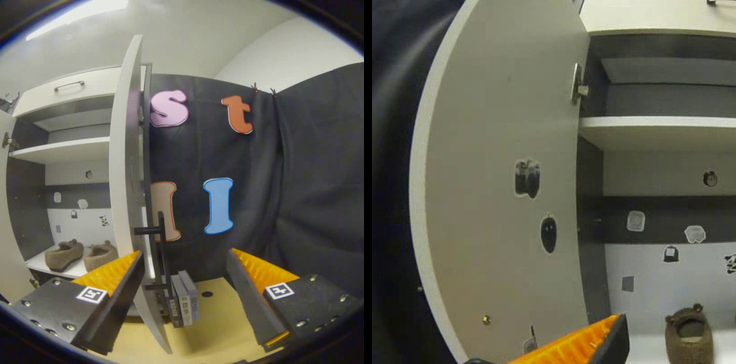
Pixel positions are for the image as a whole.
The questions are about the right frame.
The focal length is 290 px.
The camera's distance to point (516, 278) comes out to twenty-two centimetres.
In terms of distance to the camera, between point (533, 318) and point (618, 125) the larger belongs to point (618, 125).
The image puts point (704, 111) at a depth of fifty-seven centimetres.
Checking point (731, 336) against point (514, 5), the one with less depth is point (514, 5).
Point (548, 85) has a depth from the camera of twenty-nine centimetres.
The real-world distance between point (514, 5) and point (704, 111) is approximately fifty-four centimetres.
